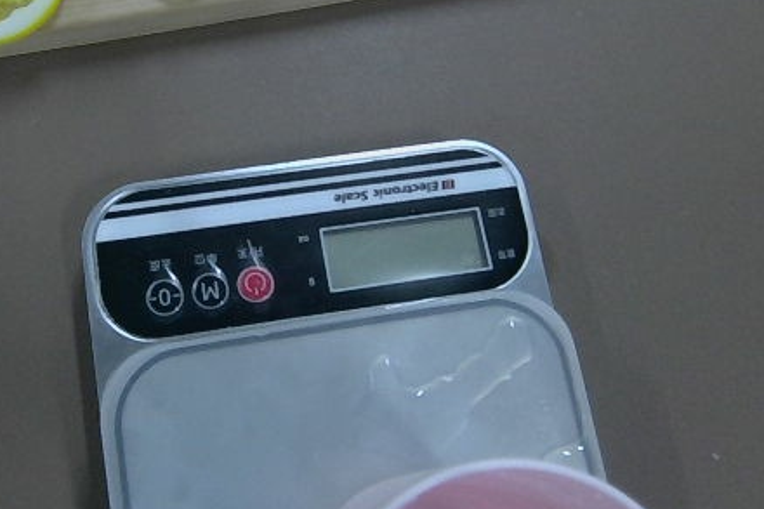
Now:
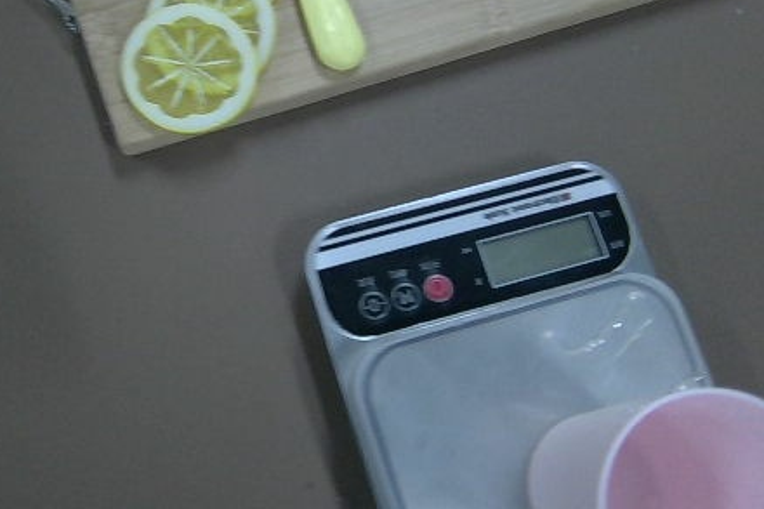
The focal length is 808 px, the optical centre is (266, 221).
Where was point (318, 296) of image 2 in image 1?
[92, 277]
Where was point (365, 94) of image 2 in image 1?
[219, 32]
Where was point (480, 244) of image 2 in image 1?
[323, 232]
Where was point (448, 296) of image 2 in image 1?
[267, 295]
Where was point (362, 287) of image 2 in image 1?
[153, 271]
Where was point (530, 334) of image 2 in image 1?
[360, 358]
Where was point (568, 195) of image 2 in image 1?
[452, 183]
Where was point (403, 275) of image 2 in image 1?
[212, 262]
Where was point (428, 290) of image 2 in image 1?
[241, 286]
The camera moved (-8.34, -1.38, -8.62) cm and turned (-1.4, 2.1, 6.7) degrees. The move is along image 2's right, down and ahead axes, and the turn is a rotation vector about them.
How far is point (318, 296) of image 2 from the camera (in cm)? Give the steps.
In image 1: (92, 277)
Lens distortion: small
With the camera's turn undone = (92, 277) rotated by (1.4, -2.1, -6.7) degrees = (68, 279)
Disparity in x = 68 - 318 = -250 px
Pixels from centre = 68 - 266 = -198 px
Depth = (focal length * move right - pixels from centre * move ahead) / disparity = (808 * (-8.34) - (-198) * (-8.62)) / (-250) = (-6738.72 - 1706.76) / (-250) = -8445.48 / (-250) = 33.8 cm
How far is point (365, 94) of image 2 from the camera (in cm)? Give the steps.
In image 1: (219, 32)
Lens distortion: small
With the camera's turn undone = (219, 32) rotated by (1.4, -2.1, -6.7) degrees = (166, 19)
Disparity in x = 166 - 365 = -199 px
Pixels from centre = 166 - 266 = -100 px
Depth = (focal length * move right - pixels from centre * move ahead) / disparity = (808 * (-8.34) - (-100) * (-8.62)) / (-199) = (-6738.72 - 862) / (-199) = -7600.72 / (-199) = 38.2 cm
